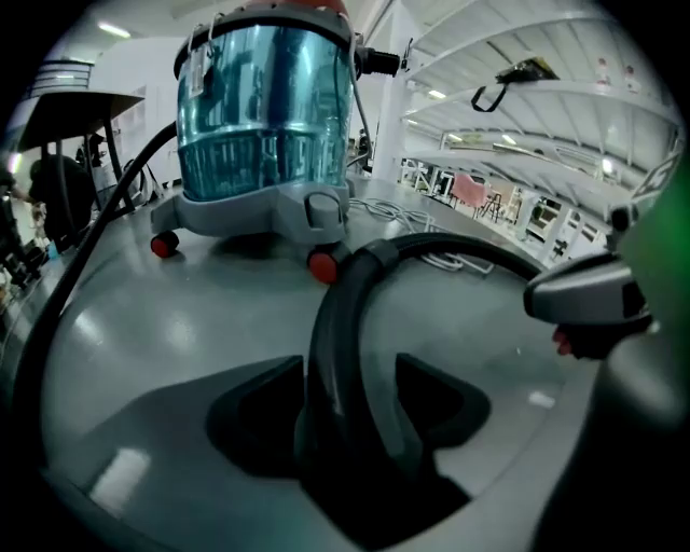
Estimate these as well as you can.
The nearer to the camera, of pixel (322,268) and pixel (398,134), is pixel (322,268).
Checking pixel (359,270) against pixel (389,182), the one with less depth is pixel (359,270).
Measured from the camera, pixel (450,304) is 7.6 in away.
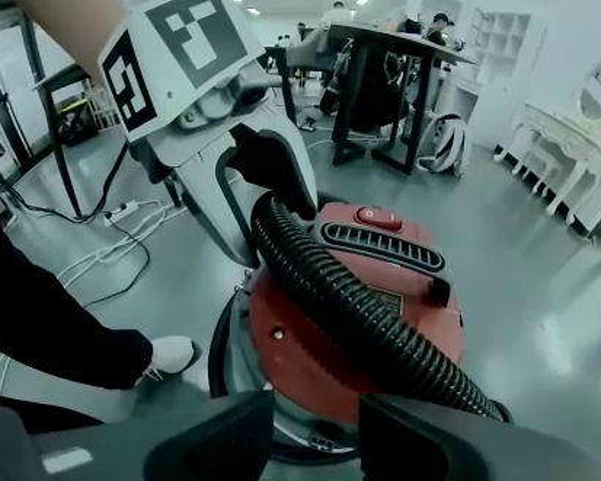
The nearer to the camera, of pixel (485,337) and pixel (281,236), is pixel (281,236).
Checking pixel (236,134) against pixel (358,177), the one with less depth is pixel (236,134).
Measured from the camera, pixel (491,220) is 42.7 in away.
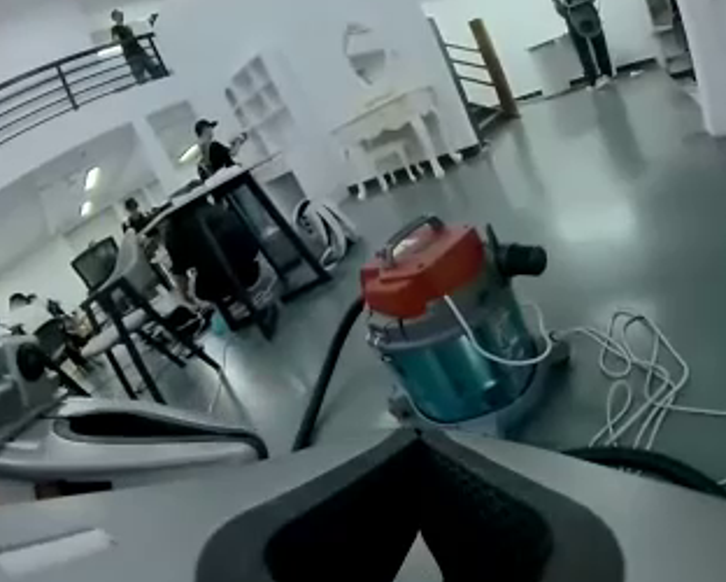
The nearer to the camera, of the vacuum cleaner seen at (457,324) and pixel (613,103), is the vacuum cleaner seen at (457,324).
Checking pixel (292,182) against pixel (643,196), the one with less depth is pixel (643,196).
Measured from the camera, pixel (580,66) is 140.4 in away.
